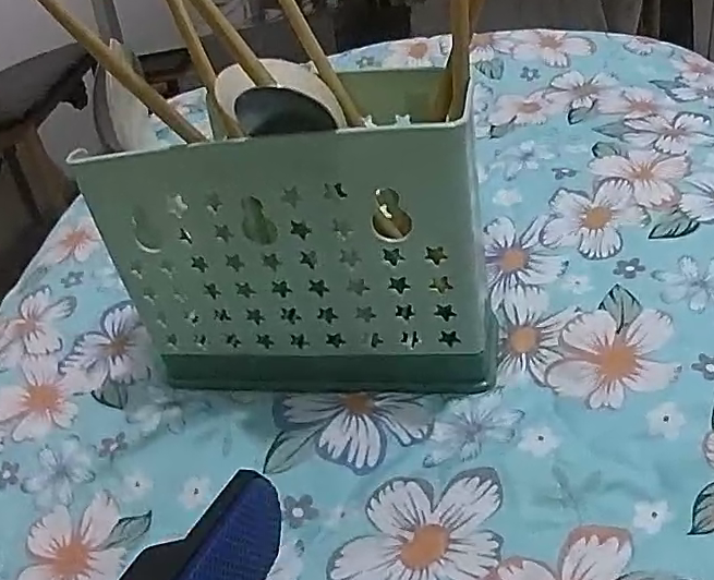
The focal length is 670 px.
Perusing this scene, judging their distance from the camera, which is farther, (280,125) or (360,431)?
(360,431)

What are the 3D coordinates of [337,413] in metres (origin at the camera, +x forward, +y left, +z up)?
(0.320, 0.011, -0.059)

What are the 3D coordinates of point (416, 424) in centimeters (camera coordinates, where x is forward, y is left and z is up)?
(30.7, -2.7, -6.2)

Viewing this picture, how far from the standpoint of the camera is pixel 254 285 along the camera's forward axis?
0.31m

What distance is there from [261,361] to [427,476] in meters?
0.11

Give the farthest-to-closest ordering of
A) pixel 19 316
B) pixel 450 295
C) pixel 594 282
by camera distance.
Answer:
pixel 19 316
pixel 594 282
pixel 450 295

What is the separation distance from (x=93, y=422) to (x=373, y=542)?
18.1cm

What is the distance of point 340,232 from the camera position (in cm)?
27.9

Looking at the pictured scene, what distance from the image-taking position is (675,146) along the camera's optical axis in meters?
0.43

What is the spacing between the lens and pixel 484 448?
0.29 metres

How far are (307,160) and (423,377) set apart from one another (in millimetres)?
124

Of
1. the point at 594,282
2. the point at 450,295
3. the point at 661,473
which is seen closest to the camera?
the point at 661,473

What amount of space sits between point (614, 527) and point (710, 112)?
37.3 cm

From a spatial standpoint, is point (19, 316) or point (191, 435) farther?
point (19, 316)

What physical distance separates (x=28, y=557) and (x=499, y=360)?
264mm

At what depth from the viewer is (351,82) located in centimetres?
29.6

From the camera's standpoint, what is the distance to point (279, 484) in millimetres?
296

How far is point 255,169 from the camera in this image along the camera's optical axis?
0.866 feet

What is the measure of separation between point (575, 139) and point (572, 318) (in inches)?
7.29

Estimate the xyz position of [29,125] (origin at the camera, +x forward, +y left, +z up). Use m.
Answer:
(1.087, 0.608, 0.282)

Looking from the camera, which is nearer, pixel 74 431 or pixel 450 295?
pixel 450 295

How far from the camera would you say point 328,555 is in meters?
0.26

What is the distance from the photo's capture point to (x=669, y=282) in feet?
1.09
